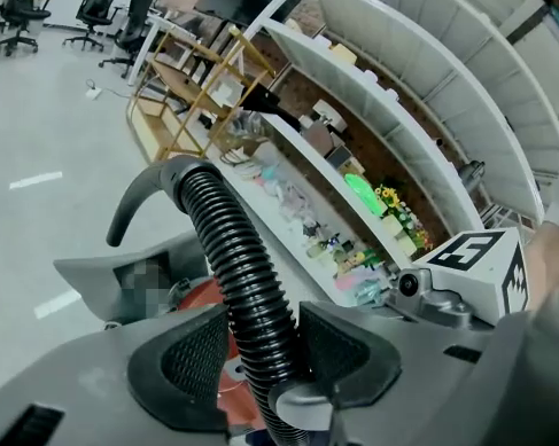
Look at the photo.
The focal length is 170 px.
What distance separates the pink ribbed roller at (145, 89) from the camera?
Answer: This image doesn't seem to have a pink ribbed roller in it.
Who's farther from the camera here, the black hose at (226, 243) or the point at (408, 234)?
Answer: The point at (408, 234).
